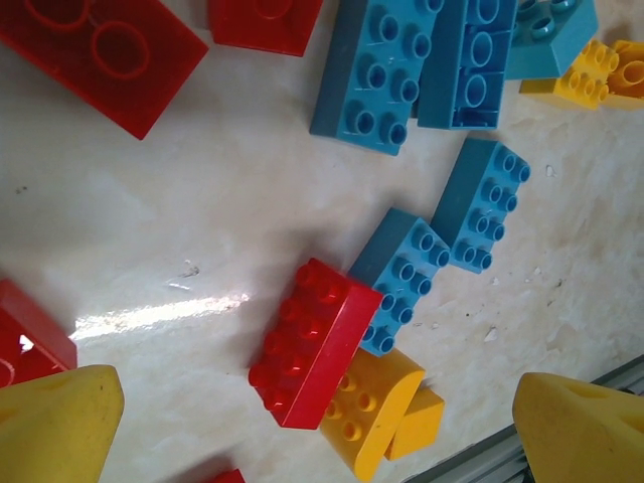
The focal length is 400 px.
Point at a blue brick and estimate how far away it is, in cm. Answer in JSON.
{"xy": [380, 42], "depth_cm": 13.6}
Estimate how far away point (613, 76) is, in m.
0.238
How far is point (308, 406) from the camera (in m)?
0.158
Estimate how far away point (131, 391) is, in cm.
15.0
